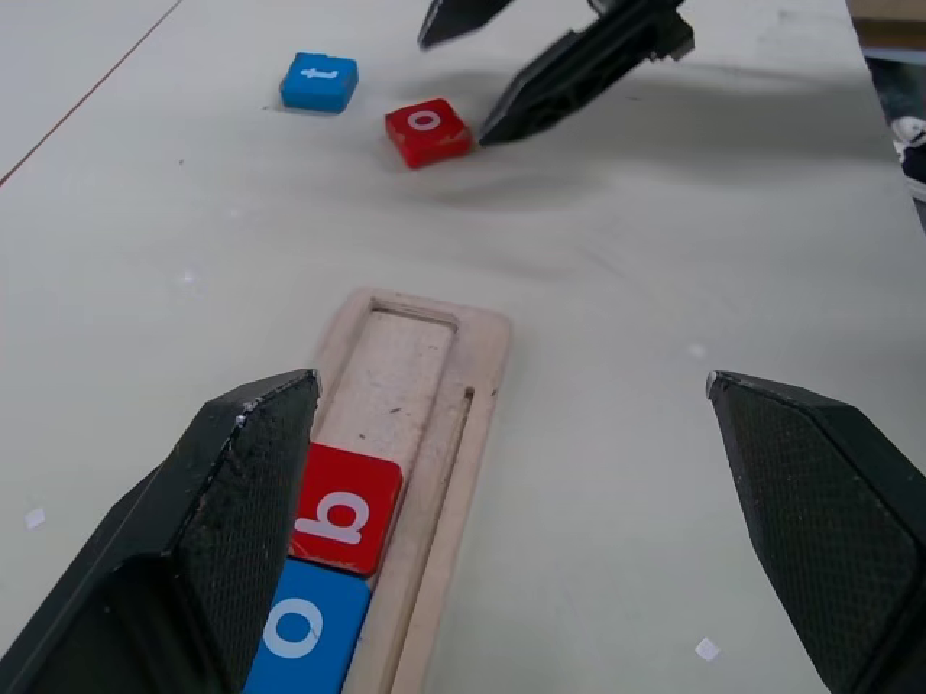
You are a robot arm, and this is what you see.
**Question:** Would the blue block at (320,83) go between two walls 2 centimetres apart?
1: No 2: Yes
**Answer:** 1

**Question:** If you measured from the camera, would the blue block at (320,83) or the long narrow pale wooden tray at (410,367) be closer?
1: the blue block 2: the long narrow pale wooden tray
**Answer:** 2

